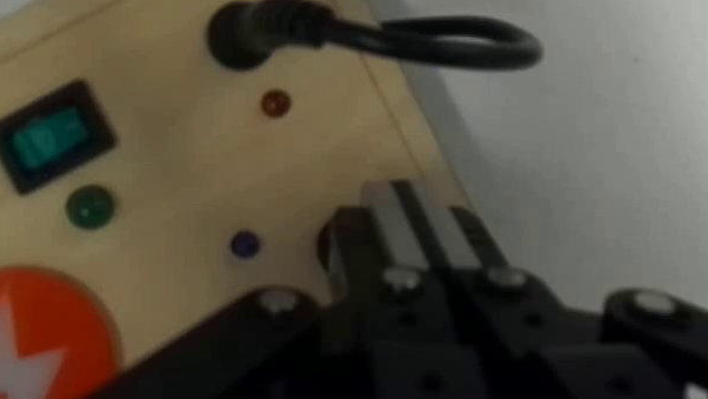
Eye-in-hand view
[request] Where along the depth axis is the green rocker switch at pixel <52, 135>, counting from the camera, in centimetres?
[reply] 15.6 centimetres, roughly.
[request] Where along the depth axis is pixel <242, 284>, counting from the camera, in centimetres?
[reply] 17.1 centimetres, roughly.
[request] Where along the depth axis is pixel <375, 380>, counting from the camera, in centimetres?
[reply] 10.2 centimetres, roughly.
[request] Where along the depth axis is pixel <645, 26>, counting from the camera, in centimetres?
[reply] 22.8 centimetres, roughly.
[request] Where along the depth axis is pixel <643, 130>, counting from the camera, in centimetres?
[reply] 23.0 centimetres, roughly.
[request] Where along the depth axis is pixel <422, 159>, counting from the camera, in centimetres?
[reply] 18.0 centimetres, roughly.
